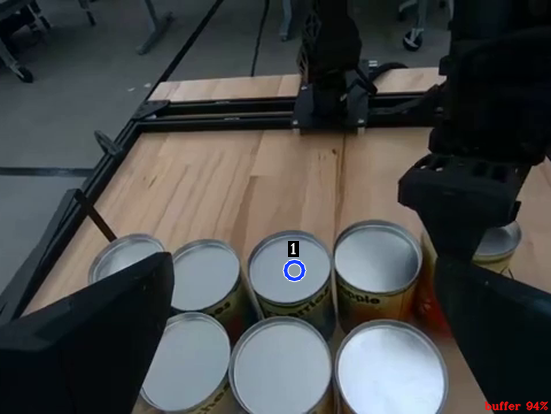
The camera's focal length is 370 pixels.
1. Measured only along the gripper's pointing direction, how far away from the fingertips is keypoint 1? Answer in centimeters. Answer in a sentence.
Along the tool axis, keypoint 1 sits beyond the tool tip by 16.7 cm.
